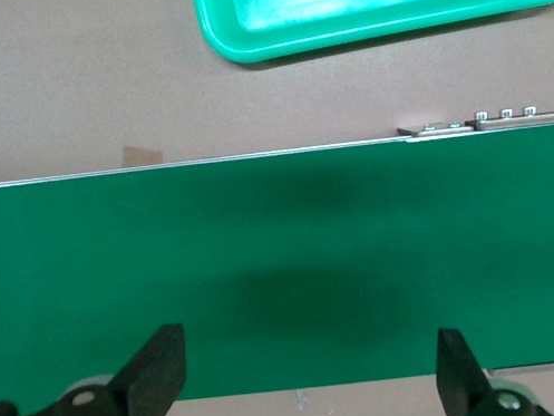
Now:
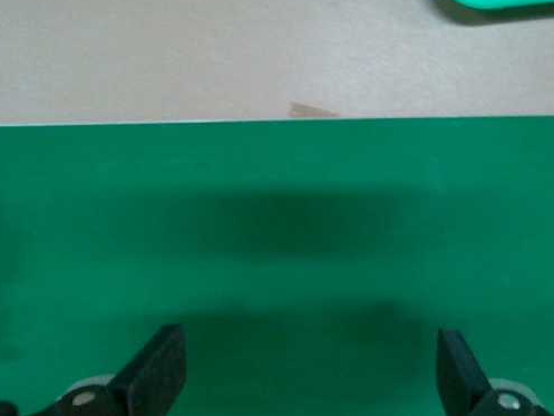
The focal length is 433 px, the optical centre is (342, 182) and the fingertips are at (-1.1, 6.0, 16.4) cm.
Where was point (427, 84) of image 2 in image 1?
[228, 120]
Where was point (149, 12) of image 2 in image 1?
out of view
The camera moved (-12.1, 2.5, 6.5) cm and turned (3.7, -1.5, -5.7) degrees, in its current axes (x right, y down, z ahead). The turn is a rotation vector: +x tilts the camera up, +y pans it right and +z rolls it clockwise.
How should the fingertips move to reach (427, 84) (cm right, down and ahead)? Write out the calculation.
Same point in image 1: (228, 120)
Lens distortion: small
With the camera's turn undone = (228, 120) rotated by (-3.7, 1.5, 5.7) degrees = (246, 138)
Parallax in x = 246 − 427 = -181 px
Pixels from centre = 246 − 342 = -96 px
Depth = (focal length × move right − pixels from centre × move ahead) ÷ parallax = (433 × (-12.1) − (-96) × 6.5) ÷ (-181) = (-5239.3 − (-624)) ÷ (-181) = -4615.3 ÷ (-181) = 25.5 cm
Right of the camera = (x − centre x) × depth ÷ focal length = (427 − 342) × 25.5 ÷ 433 = 5.0 cm
Down from the camera = (y − centre y) × depth ÷ focal length = (84 − 182) × 25.5 ÷ 433 = -5.8 cm
Offset = (right, down, depth) − fingertips = (5.0, -5.8, 25.5) − (-1.1, 6.0, 16.4) = (6.1, -11.8, 9.1) cm
Would closing now pinch that exact spot? no
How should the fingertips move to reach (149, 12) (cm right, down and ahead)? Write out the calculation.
Same point in image 1: out of view, so can't triangulate
Depth by eye ≈ 25.4 cm
Right of the camera = (x − centre x) × depth ÷ focal length = (149 − 342) × 25.4 ÷ 433 = -11.3 cm
Down from the camera = (y − centre y) × depth ÷ focal length = (12 − 182) × 25.4 ÷ 433 = -10.0 cm
Offset = (right, down, depth) − fingertips = (-11.3, -10.0, 25.4) − (-1.1, 6.0, 16.4) = (-10.2, -16.0, 9.0) cm
Would closing now pinch that exact spot? no
